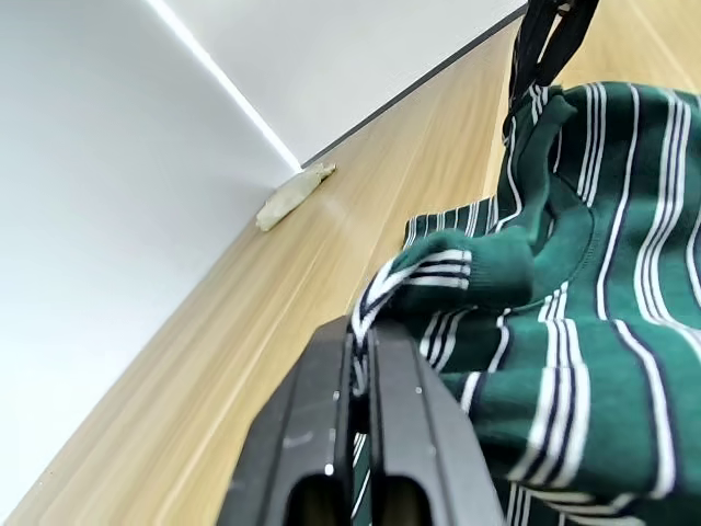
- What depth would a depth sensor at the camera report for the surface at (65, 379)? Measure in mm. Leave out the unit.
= 571
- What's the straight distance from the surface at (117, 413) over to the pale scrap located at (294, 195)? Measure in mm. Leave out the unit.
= 542
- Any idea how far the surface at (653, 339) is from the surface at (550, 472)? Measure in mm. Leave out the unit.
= 40
